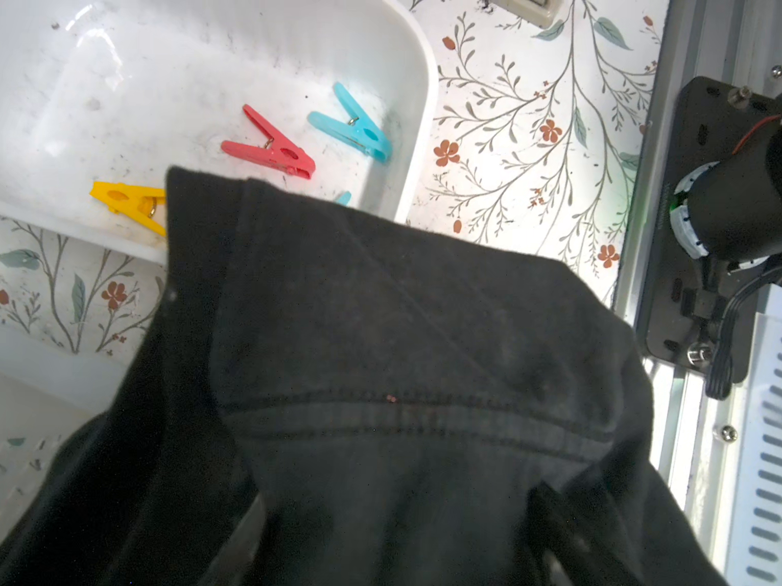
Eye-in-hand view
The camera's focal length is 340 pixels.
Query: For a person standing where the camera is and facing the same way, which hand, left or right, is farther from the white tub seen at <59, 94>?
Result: right
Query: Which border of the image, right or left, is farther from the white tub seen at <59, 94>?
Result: right
